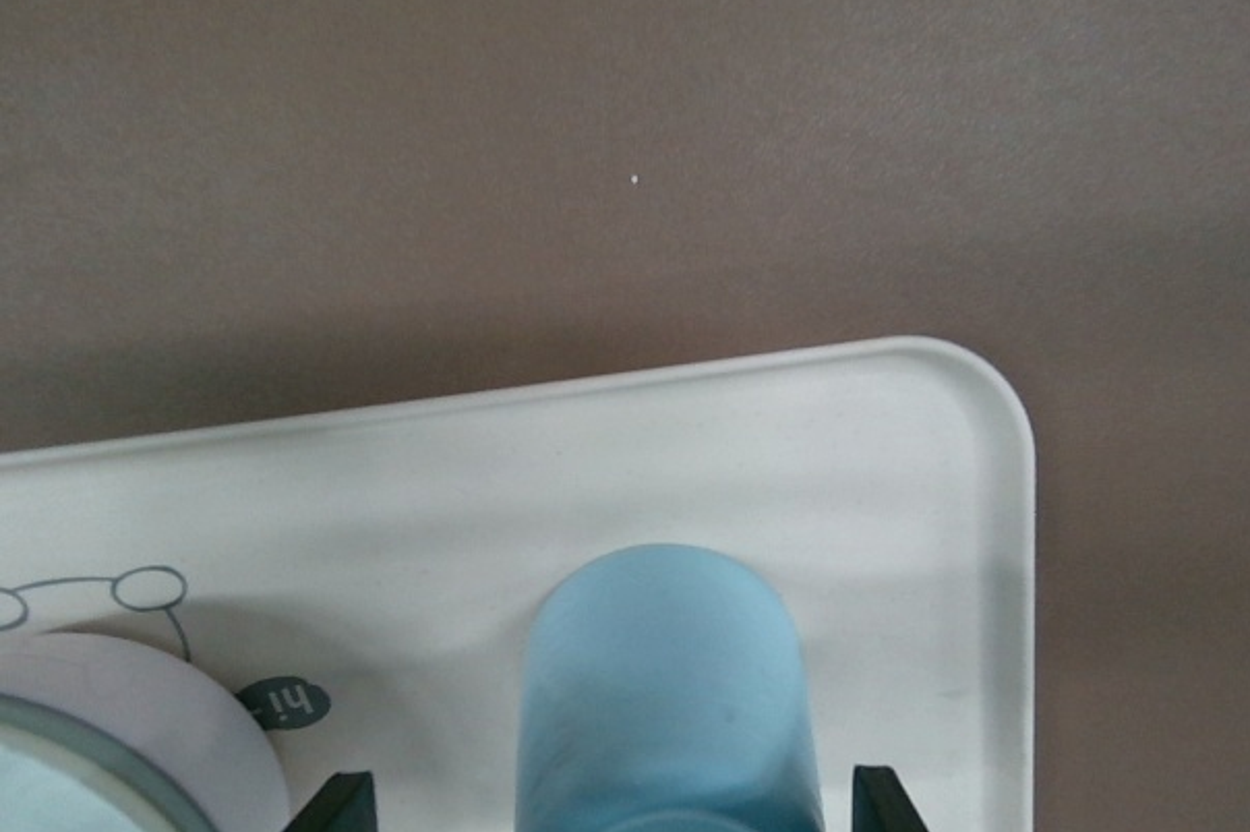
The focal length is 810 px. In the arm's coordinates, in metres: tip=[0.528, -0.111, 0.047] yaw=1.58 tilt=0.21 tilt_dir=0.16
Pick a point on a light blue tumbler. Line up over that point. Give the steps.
Light blue tumbler: at (663, 773)
Where the gripper would land: (618, 784)
Offset right in the image ~ 0.009 m
Offset up in the image ~ 0.023 m
Image right, in the arm's axes = (cos(yaw), sin(yaw)) = (cos(1.58), sin(1.58)) = (-0.009, 1.000)
Image up, in the arm's axes = (-sin(yaw), cos(yaw)) = (-1.000, -0.009)
Move = offset right * image right + offset up * image up = 0.009 * (-0.009, 1.000) + 0.023 * (-1.000, -0.009) = (-0.023, 0.009) m
Goal = tip + move = (0.528, -0.111) + (-0.023, 0.009) = (0.505, -0.102) m
Distance to move = sqrt((-0.023)**2 + 0.009**2) = 0.025 m
Lined up before moving (within 0.02 m)? 0.025 >= 0.02, so no
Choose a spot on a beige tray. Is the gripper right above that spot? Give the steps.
Beige tray: at (828, 441)
Where the gripper would land: (618, 784)
Offset right in the image ~ 0.054 m
Offset up in the image ~ 0.058 m
Image right, in the arm's axes = (cos(yaw), sin(yaw)) = (cos(1.58), sin(1.58)) = (-0.009, 1.000)
Image up, in the arm's axes = (-sin(yaw), cos(yaw)) = (-1.000, -0.009)
Move = offset right * image right + offset up * image up = 0.054 * (-0.009, 1.000) + 0.058 * (-1.000, -0.009) = (-0.058, 0.053) m
Goal = tip + move = (0.528, -0.111) + (-0.058, 0.053) = (0.470, -0.058) m
Distance to move = sqrt((-0.058)**2 + 0.053**2) = 0.079 m
Lined up (within 0.02 m)? 0.079 >= 0.02, so no
